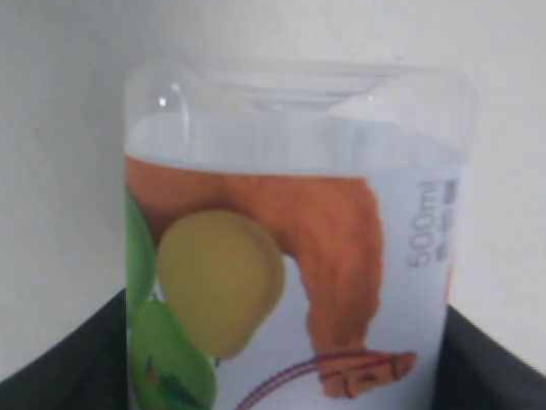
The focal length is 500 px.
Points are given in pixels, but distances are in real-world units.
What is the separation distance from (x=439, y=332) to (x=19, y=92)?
0.511 feet

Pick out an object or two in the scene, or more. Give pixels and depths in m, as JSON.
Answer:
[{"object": "smooth printed label", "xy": [287, 357], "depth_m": 0.080}]

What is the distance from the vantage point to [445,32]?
0.207m

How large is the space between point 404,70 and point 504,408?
161 mm

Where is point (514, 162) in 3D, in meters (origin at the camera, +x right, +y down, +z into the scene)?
(0.109, -0.019, 0.229)

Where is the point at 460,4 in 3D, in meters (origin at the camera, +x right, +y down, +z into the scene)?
(0.077, -0.083, 0.206)

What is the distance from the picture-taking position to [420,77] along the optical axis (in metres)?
0.211

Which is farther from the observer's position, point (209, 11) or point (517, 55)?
point (517, 55)

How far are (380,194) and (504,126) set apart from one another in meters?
0.174

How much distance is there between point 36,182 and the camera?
18.3cm

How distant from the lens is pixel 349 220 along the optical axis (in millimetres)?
75

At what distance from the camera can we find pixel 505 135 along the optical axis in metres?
0.225

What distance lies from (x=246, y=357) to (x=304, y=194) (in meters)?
0.027

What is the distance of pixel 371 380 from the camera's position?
0.278 ft

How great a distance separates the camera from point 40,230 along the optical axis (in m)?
0.187

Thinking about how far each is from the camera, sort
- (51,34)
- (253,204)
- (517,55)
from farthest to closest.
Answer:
(517,55) → (51,34) → (253,204)

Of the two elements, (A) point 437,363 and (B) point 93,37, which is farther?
(B) point 93,37

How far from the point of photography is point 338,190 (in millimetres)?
74
